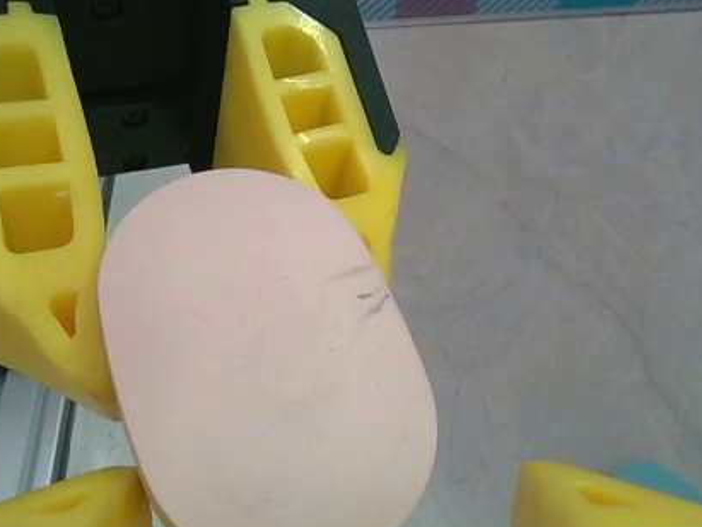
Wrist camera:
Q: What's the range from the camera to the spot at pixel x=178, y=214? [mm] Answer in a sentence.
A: The estimated depth of the spot at pixel x=178, y=214 from the camera is 95 mm.
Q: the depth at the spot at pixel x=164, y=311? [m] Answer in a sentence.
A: The range from the camera to the spot at pixel x=164, y=311 is 0.086 m.
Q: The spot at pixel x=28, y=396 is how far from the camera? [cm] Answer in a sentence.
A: The z-distance from the camera to the spot at pixel x=28, y=396 is 40.5 cm.
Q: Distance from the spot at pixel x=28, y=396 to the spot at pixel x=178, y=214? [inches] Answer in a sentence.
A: The straight-line distance between the spot at pixel x=178, y=214 and the spot at pixel x=28, y=396 is 14.5 in.
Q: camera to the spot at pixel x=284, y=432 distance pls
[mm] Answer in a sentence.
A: Seen from the camera, the spot at pixel x=284, y=432 lies at a depth of 80 mm.
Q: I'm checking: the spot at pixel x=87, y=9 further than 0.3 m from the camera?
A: no
